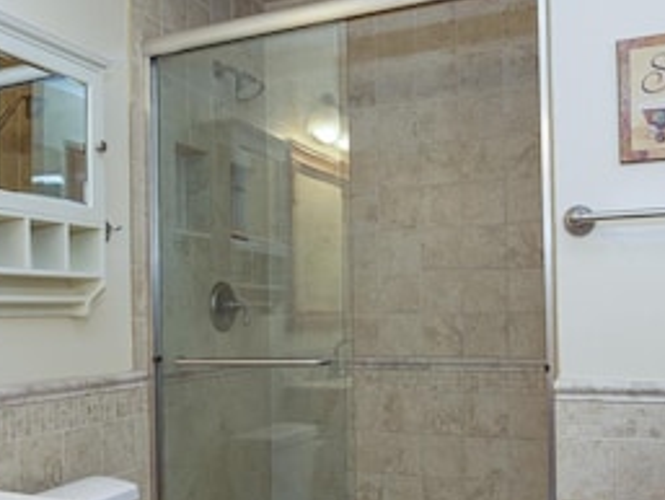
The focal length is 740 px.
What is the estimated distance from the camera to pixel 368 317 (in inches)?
114

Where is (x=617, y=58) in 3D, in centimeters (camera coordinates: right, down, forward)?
(67, -45, 186)

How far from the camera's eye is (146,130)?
2.36 m

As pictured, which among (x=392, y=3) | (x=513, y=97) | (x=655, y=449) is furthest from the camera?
(x=513, y=97)

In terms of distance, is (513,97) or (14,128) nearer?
(14,128)

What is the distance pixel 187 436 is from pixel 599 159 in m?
1.47

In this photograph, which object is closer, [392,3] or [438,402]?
[392,3]

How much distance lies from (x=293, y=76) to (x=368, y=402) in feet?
4.14

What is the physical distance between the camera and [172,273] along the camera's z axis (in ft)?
7.80

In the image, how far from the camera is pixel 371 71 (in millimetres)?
2965

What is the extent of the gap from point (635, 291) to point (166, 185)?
1.41 metres

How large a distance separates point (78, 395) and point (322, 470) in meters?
0.93

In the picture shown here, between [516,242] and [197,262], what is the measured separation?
1155mm

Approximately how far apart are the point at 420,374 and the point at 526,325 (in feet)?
1.43

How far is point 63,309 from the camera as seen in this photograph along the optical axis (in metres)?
1.95

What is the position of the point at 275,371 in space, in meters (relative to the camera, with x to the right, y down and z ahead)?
(-0.20, 0.42, 2.48)

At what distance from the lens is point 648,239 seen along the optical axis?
1.80m

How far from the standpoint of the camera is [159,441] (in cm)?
229

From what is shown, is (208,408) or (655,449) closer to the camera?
(655,449)

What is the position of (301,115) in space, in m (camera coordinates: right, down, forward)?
(-0.11, -0.44, 2.53)

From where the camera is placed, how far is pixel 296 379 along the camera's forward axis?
248cm

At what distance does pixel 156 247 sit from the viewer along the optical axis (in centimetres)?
235

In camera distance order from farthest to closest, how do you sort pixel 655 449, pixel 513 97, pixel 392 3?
pixel 513 97, pixel 392 3, pixel 655 449
